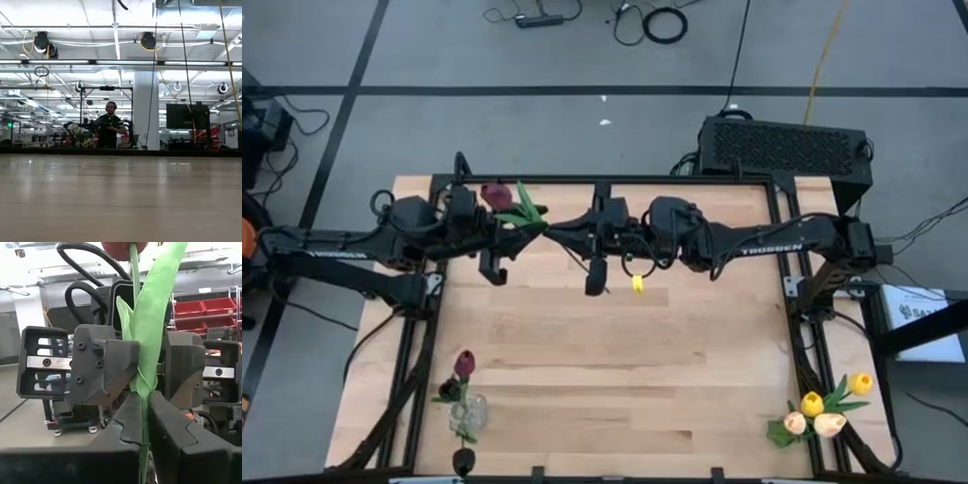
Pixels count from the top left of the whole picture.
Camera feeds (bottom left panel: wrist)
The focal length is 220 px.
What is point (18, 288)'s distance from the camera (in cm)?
488.1

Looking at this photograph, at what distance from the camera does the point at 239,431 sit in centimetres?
199.9

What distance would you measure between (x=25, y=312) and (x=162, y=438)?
5507mm

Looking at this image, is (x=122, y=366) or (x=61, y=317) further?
(x=61, y=317)

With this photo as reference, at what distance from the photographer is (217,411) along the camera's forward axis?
2123mm

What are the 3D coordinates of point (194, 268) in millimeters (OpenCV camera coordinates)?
(1590, -2038, 4636)

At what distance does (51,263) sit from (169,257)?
5178 mm

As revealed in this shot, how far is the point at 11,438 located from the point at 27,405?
1168 millimetres

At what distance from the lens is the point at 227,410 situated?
6.526 feet

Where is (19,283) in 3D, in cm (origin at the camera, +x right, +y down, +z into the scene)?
(-223.2, -175.9, 481.7)

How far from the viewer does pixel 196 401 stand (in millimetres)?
163

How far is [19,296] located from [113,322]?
17.742ft

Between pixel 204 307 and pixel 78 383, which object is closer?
pixel 78 383

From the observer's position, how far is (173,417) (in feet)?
0.253

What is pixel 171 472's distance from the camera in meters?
0.067

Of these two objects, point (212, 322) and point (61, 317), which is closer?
point (212, 322)

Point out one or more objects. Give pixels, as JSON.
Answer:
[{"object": "thin stem", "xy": [143, 418]}]

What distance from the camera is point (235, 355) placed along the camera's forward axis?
0.615ft
